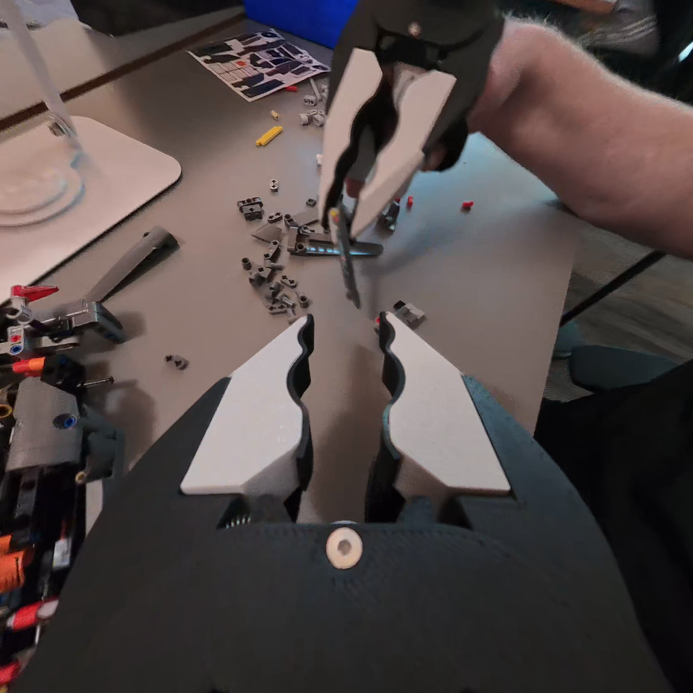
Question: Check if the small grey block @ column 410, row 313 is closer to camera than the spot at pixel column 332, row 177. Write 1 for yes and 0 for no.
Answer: 0

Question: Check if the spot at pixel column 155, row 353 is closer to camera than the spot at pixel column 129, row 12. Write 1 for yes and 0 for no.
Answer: 1

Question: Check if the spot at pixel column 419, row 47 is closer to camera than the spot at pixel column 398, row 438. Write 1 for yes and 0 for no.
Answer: 0

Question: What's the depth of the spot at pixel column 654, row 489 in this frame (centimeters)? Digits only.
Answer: 18.9

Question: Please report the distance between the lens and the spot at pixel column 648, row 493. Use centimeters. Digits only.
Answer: 19.0

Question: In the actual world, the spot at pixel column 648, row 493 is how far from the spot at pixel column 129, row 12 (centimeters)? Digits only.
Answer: 78.7

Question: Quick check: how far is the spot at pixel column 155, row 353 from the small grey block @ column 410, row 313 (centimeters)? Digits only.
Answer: 19.3

